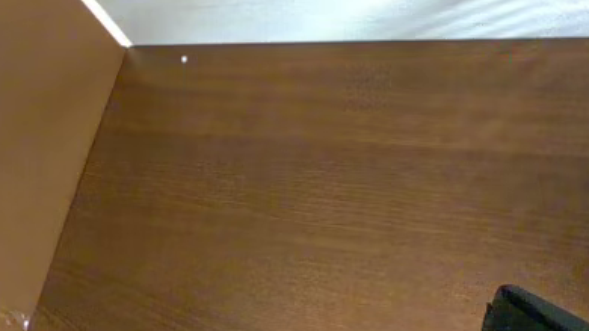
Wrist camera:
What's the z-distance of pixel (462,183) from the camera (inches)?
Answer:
21.8
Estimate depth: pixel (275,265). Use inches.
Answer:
22.1
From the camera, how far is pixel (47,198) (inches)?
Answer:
24.5
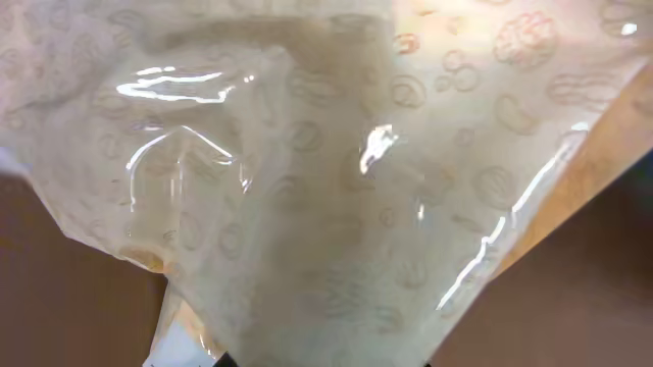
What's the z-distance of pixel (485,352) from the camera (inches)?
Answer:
13.4
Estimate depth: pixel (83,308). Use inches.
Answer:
17.9
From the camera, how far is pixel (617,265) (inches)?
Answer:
12.4
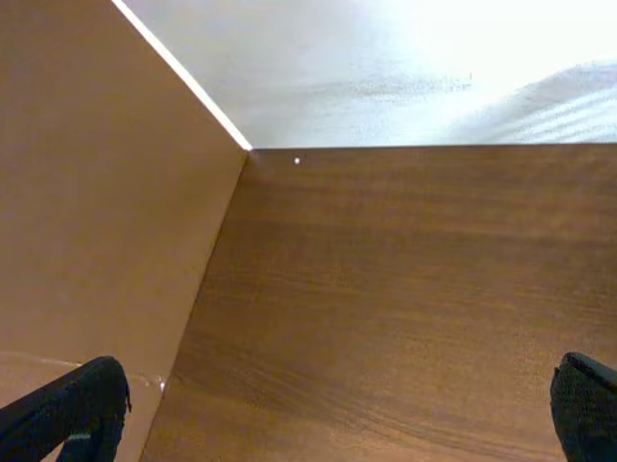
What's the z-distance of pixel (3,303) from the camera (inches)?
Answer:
18.1
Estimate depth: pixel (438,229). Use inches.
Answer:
22.8
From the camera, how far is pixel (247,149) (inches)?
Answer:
32.0
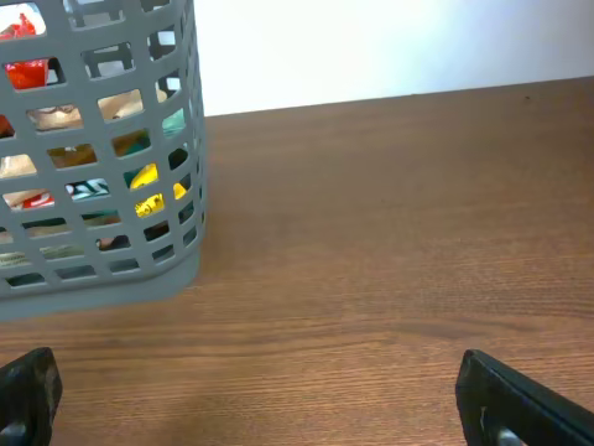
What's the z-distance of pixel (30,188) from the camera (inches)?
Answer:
8.4
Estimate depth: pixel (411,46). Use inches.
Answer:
22.7
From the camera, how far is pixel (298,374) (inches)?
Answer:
10.4
